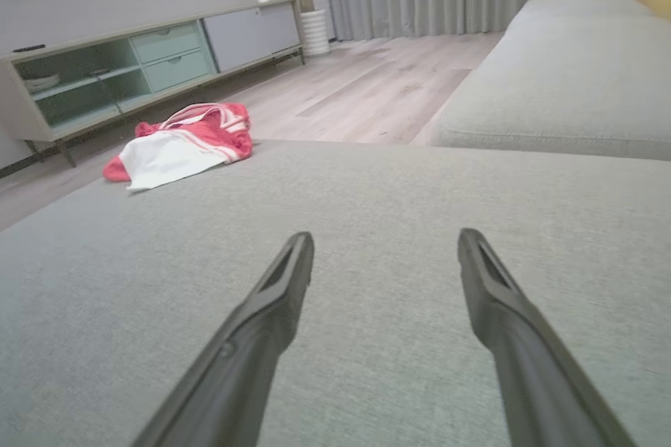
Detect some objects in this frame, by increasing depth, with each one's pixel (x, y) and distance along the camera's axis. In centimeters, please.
- red and white cloth: [198, 138], 50.3 cm
- white bowl: [36, 84], 154.9 cm
- white plant pot: [316, 43], 322.0 cm

